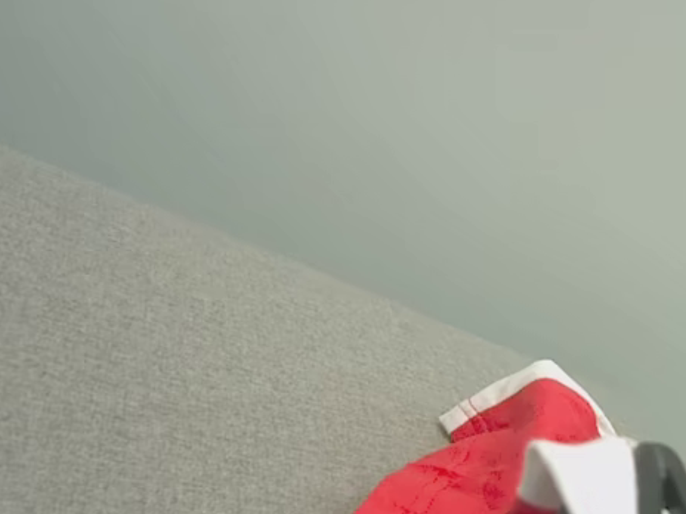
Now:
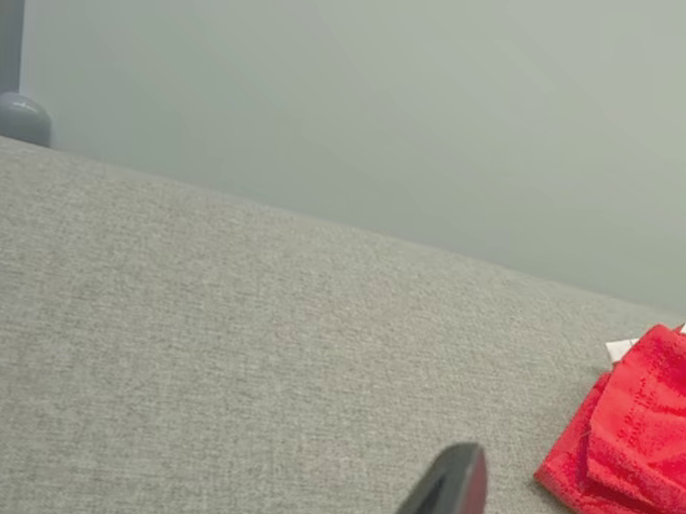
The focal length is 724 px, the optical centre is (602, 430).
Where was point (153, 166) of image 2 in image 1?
[34, 128]
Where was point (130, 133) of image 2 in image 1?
[15, 90]
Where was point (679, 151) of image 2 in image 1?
[590, 209]
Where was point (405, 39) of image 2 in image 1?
[334, 52]
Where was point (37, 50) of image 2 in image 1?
out of view
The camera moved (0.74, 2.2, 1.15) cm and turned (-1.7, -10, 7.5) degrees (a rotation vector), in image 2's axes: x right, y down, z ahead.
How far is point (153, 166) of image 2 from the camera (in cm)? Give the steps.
Match in image 1: (34, 128)
Lens distortion: too large to triangulate
Depth by eye ≈ 54.8 cm
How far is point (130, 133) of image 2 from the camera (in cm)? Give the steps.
Match in image 1: (15, 90)
Lens distortion: too large to triangulate
Depth by eye ≈ 53.0 cm
